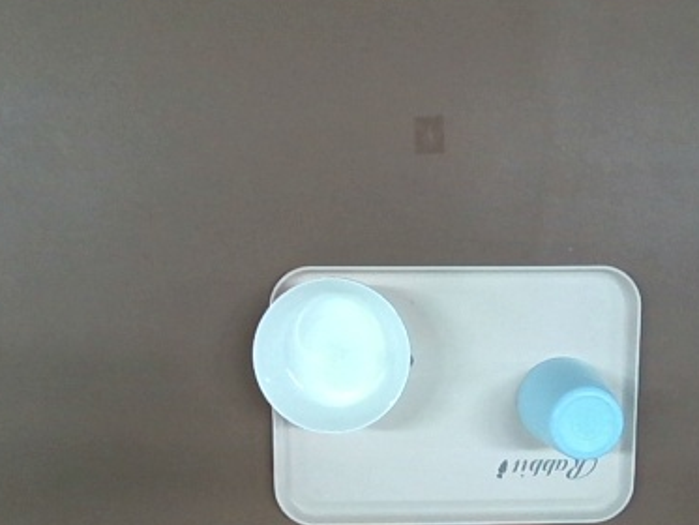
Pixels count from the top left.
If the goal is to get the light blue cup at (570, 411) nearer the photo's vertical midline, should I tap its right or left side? Right
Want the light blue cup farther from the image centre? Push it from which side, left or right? Left
